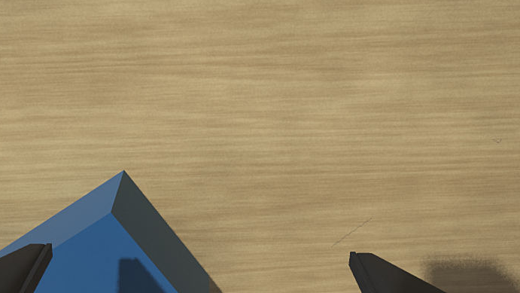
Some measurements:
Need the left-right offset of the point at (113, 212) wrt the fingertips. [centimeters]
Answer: 2.9 cm left
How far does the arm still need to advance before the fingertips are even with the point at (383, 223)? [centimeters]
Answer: approximately 6.9 cm
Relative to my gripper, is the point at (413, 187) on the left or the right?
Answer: right
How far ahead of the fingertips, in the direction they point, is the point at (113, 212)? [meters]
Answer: approximately 0.034 m
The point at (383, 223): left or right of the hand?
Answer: right
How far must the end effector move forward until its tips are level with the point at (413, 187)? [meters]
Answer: approximately 0.069 m
